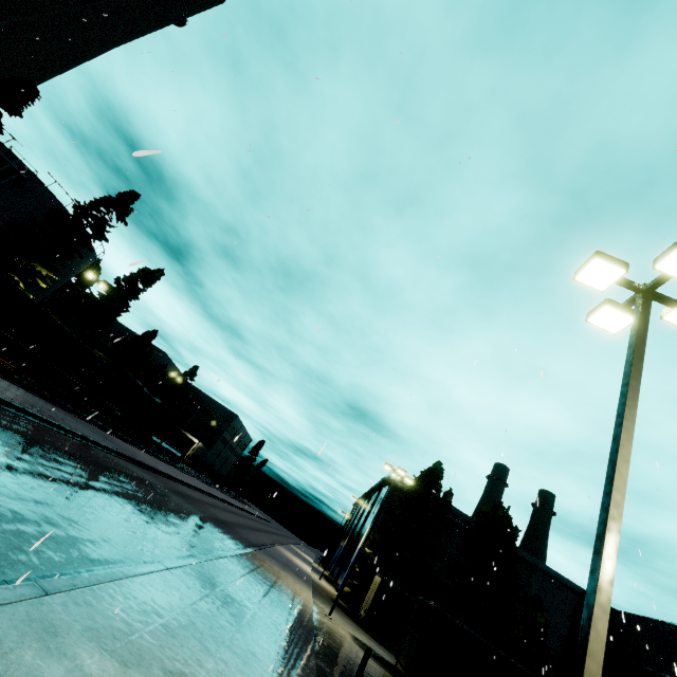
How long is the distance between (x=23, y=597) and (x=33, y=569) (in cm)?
173

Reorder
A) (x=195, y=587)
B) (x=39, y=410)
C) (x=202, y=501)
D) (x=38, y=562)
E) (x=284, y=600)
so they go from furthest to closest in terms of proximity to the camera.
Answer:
(x=202, y=501)
(x=39, y=410)
(x=284, y=600)
(x=195, y=587)
(x=38, y=562)

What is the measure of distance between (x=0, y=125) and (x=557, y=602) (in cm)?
7687

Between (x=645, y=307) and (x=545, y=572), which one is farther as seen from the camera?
(x=545, y=572)

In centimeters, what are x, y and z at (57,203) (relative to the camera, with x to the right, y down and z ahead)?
(-2756, -1324, 3322)

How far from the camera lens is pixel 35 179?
3158 cm

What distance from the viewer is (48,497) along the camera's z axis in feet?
30.7

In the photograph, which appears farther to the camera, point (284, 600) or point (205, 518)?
point (205, 518)

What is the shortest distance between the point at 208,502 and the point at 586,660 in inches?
1588

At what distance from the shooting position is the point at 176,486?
31453 millimetres

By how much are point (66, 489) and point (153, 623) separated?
22.9 ft

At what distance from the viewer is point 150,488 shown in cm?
2150

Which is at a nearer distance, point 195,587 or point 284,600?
point 195,587

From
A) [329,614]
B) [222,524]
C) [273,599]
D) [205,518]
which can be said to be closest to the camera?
[273,599]

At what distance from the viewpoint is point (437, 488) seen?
34625mm

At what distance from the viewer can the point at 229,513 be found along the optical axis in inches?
1642

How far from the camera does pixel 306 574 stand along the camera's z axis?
33.1 meters

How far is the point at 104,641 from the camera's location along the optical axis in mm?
5043

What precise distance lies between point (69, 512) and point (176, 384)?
179ft

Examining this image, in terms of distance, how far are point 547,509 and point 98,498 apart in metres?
61.1

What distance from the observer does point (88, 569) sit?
7.11 metres

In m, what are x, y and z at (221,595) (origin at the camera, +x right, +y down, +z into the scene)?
(-3.66, 8.02, 10.59)

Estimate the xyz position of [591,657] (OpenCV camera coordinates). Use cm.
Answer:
(281, 354, 375)
